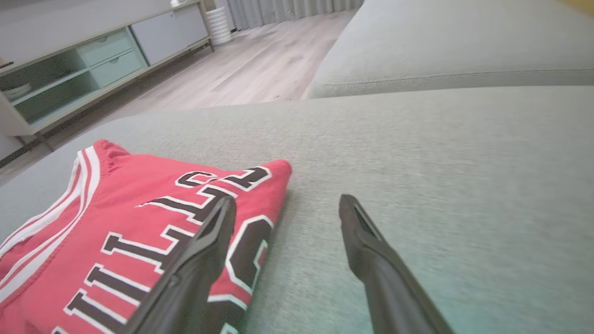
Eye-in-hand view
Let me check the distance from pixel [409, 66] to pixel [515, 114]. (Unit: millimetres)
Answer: 272 mm
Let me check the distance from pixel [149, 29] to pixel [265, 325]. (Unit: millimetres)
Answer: 2535 mm
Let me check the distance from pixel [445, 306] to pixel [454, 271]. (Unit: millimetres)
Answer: 20 mm
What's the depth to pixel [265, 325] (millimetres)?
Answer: 127 mm
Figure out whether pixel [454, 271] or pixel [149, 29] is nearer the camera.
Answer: Pixel [454, 271]
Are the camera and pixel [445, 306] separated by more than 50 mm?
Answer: Yes
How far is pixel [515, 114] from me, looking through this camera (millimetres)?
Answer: 233 mm
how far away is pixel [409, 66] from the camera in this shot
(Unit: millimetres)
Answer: 473 mm
